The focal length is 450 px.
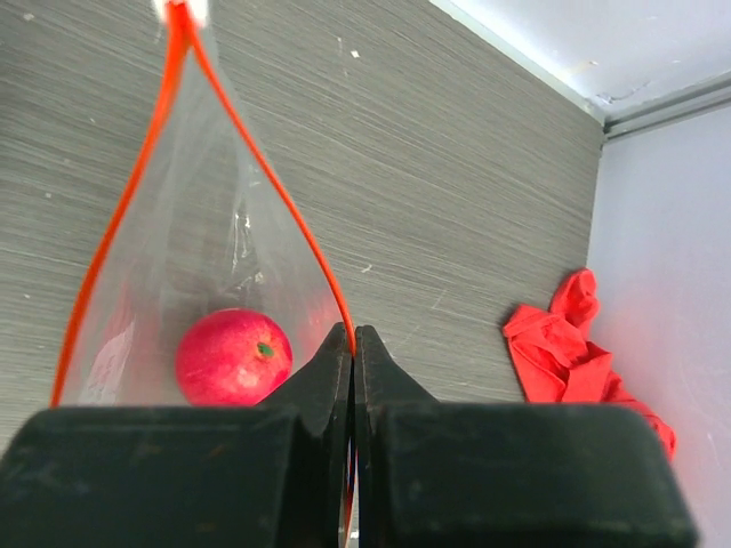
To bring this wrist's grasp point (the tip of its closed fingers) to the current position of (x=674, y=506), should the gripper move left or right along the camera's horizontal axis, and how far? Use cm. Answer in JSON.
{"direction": "right", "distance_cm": 2.4}

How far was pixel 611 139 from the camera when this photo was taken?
0.68 metres

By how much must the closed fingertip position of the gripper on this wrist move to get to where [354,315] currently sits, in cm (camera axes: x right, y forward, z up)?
(-0.2, 27.4, -1.6)

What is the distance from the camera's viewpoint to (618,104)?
64.9cm

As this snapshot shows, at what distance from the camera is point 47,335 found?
304mm

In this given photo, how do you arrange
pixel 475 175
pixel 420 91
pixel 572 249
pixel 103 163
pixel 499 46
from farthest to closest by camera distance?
pixel 572 249, pixel 499 46, pixel 475 175, pixel 420 91, pixel 103 163

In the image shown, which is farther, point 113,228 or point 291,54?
point 291,54

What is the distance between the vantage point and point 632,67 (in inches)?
22.68

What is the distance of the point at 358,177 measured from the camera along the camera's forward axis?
431mm

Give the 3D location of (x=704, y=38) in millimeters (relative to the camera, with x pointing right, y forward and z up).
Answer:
(398, 514, 278)

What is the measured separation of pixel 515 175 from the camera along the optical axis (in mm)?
541

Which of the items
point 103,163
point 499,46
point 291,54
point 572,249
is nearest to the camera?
point 103,163

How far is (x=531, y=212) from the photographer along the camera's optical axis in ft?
1.81

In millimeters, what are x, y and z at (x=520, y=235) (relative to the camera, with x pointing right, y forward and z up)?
(194, 541, 53)

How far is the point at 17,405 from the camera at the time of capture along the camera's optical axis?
0.29 m

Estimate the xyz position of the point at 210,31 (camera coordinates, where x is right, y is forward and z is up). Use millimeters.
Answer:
(-123, 368, 205)

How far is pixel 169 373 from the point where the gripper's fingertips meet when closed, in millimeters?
247

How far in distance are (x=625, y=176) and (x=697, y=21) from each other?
21.0 centimetres

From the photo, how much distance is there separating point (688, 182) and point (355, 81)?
461 millimetres

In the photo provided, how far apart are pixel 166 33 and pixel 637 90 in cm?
60.2

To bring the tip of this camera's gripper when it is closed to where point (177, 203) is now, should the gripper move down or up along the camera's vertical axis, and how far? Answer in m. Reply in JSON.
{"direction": "up", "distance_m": 0.078}

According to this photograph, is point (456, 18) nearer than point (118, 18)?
No

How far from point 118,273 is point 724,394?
62.0 centimetres

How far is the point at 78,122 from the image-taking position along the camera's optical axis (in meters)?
0.32

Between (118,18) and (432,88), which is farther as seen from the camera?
(432,88)

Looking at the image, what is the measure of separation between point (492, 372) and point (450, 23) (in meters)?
0.40

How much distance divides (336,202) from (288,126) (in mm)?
80
